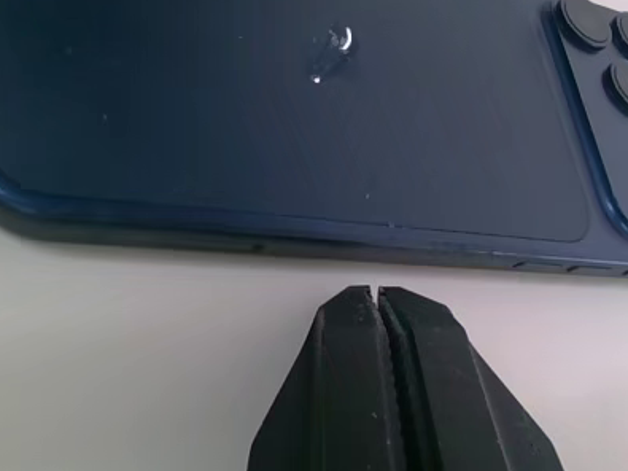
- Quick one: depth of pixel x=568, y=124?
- roughly 5.6 in
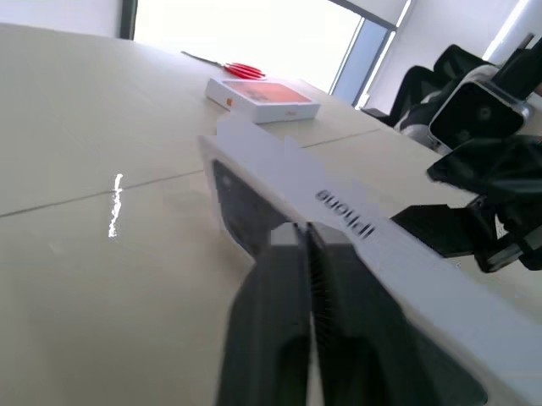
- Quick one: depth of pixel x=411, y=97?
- roughly 54.5 in
